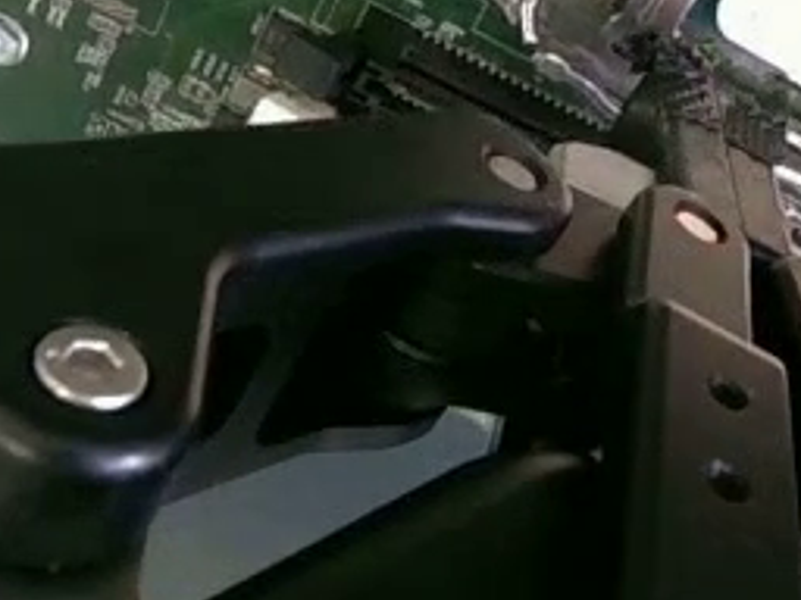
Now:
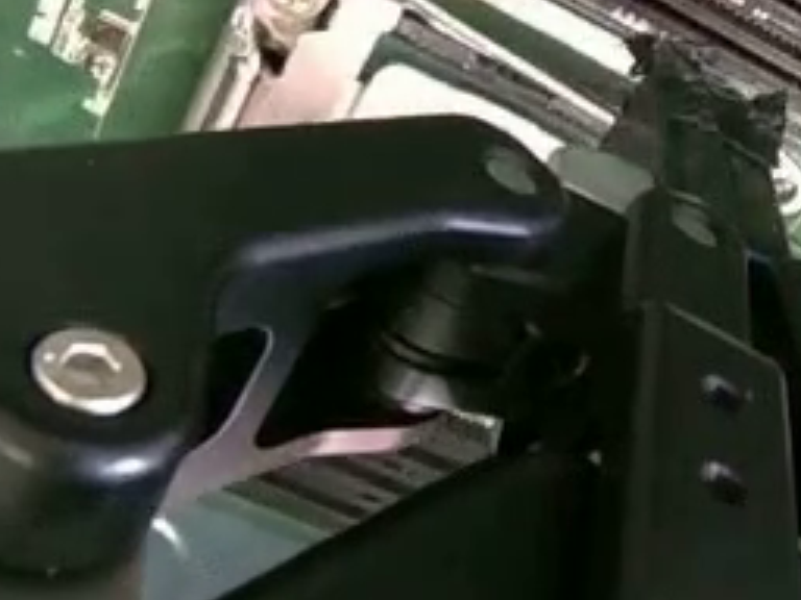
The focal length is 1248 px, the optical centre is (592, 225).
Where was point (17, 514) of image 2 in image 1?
on the gripper
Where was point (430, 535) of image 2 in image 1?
on the gripper
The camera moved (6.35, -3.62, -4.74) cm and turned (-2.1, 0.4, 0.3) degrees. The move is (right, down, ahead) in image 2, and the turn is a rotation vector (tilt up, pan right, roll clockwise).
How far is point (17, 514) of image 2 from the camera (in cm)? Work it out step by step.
Match in image 1: it moves with the camera, so can't triangulate
Depth by eye ≈ 6.8 cm
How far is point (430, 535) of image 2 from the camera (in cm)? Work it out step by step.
Match in image 1: it moves with the camera, so can't triangulate
Depth by eye ≈ 7.6 cm
